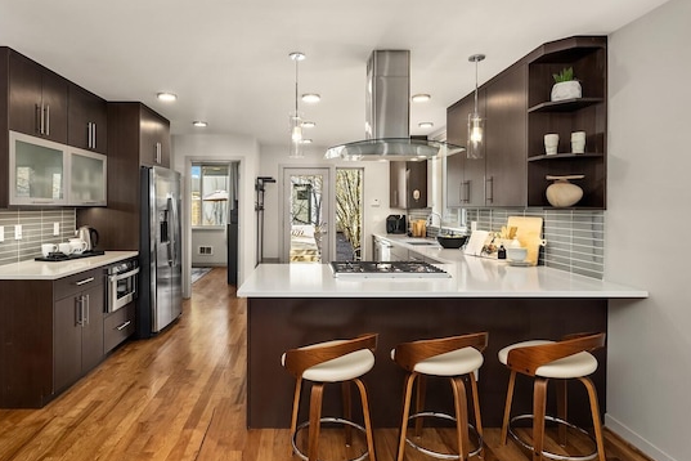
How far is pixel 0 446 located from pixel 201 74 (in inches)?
107

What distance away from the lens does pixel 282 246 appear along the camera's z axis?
7.48 metres

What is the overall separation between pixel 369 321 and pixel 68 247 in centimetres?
267

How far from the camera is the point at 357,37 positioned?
9.19ft

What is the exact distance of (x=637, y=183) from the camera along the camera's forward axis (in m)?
2.61

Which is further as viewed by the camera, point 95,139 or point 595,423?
point 95,139

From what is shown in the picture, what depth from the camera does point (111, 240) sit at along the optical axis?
4.46m

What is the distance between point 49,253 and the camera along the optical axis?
3.68m

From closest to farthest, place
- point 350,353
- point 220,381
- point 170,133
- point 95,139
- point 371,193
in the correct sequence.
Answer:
1. point 350,353
2. point 220,381
3. point 95,139
4. point 170,133
5. point 371,193

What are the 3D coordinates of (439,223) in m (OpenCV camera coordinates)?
(1.23, -0.09, 6.13)

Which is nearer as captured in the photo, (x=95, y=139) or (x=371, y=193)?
(x=95, y=139)

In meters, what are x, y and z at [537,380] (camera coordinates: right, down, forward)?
(0.91, 0.72, 2.26)

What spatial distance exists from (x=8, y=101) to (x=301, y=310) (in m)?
2.38

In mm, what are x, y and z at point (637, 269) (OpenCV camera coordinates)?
(1599, 215, 2612)

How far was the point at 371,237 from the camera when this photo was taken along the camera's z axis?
7519mm

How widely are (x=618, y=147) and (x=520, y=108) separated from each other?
2.42ft

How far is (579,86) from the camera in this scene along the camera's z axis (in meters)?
2.92

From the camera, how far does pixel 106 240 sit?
446 cm

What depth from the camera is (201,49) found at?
297 centimetres

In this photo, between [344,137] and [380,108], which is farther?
[344,137]

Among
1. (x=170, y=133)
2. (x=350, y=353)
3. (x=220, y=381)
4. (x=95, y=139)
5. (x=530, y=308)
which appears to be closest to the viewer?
(x=350, y=353)

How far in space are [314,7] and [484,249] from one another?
272 cm

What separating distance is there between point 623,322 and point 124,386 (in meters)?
3.32
